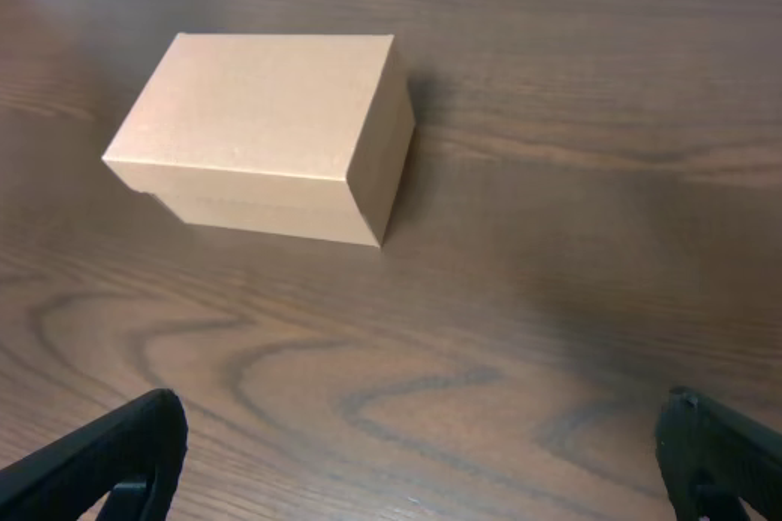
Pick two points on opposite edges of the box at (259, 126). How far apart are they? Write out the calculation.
Physical span ≈ 15.8 cm
Edges: (247, 230), (271, 35)
Span in the image = √((271 − 247)² + (230 − 35)²) = 196 px
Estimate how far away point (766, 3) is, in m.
0.45
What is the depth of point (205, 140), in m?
0.34
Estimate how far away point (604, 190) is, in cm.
38.6
